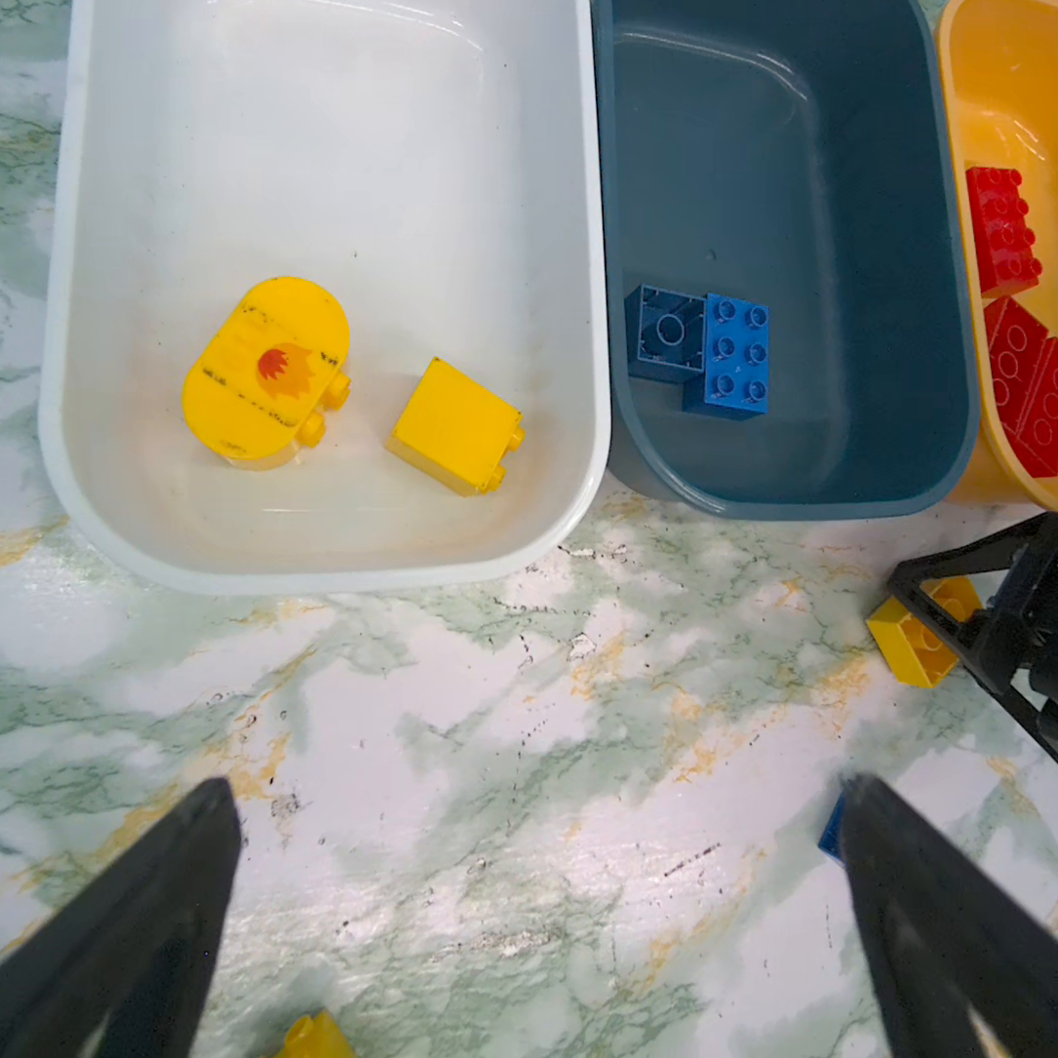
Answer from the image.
Which side of the image centre has room free of the white tub at x=331, y=57, right or left? -> right
If the yellow brick at x=460, y=426 got shoved toward the blue brick at x=733, y=386, would it move to the right from the camera's view? -> yes
If the image's left-right axis were kept as is, which side of the yellow brick at x=460, y=426 would the blue brick at x=733, y=386 be on: right or left? -> right
